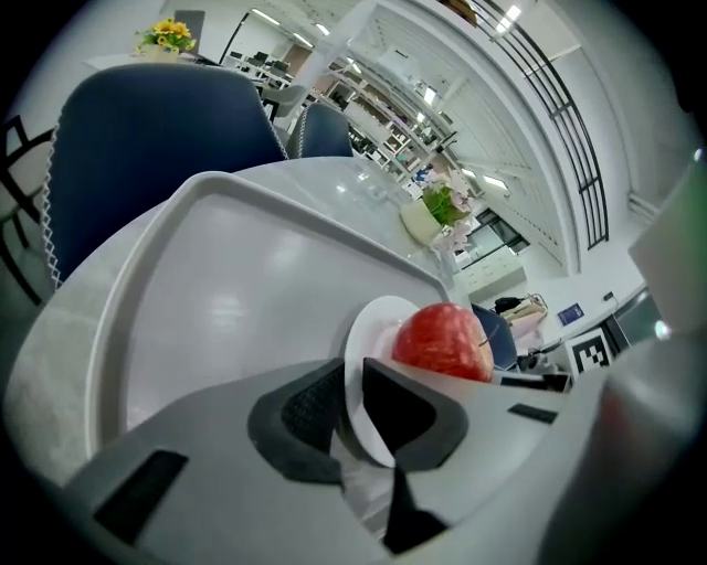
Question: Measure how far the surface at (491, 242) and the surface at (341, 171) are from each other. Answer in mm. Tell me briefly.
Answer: Roughly 5359 mm.

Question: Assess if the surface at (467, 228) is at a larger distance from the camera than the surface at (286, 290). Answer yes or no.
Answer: Yes

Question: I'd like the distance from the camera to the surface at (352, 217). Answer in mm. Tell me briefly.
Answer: Depth: 267 mm.

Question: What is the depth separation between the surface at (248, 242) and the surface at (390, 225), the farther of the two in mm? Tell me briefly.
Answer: Something like 254 mm.

